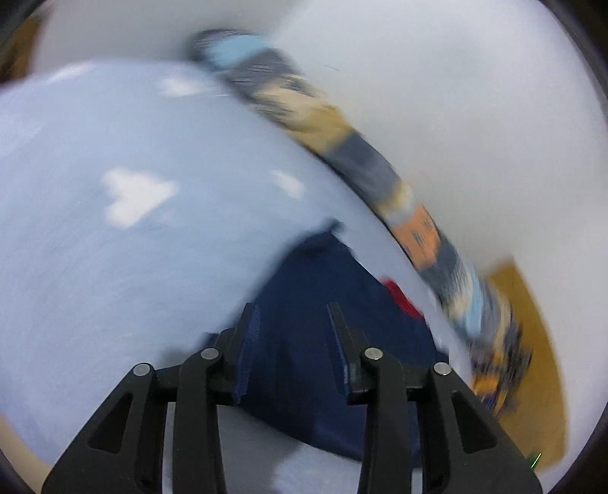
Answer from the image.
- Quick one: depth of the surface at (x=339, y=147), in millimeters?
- The range from the camera to the surface at (x=339, y=147) is 595mm.
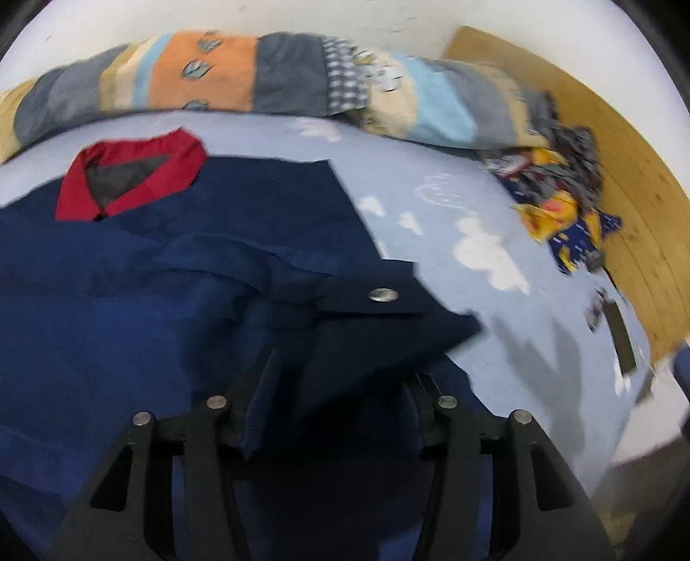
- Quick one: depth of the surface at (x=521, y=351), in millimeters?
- The range from the camera to the surface at (x=521, y=351) is 214mm.
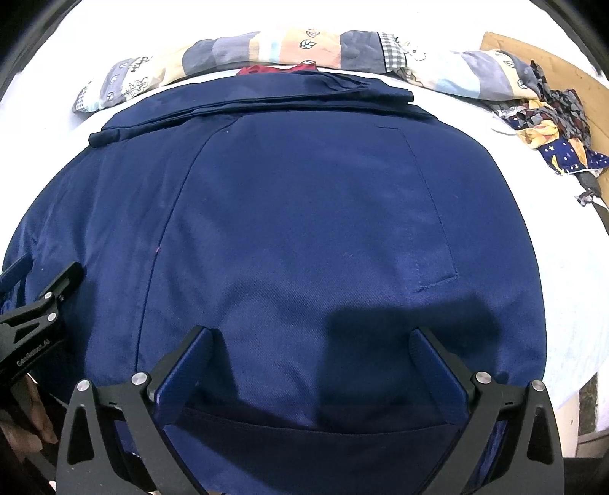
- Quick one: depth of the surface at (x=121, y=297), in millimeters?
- The range from the camera to the surface at (x=121, y=297) is 102mm.
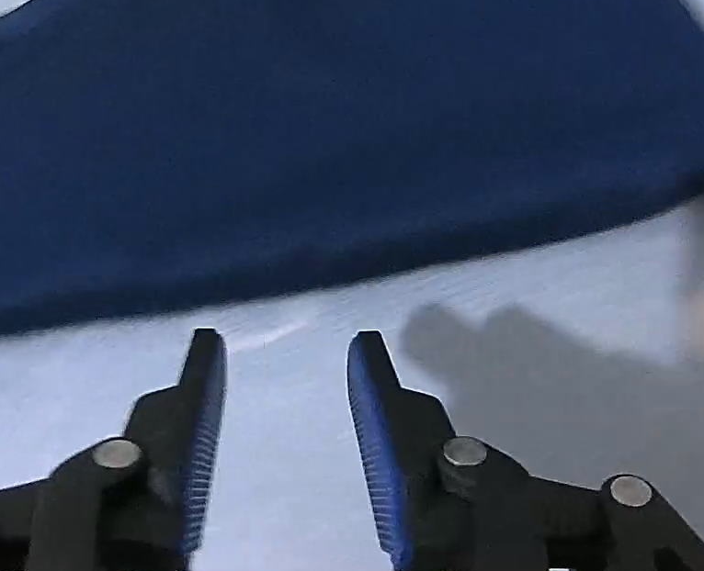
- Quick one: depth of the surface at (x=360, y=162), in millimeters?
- The range from the camera to the surface at (x=360, y=162) is 207mm.
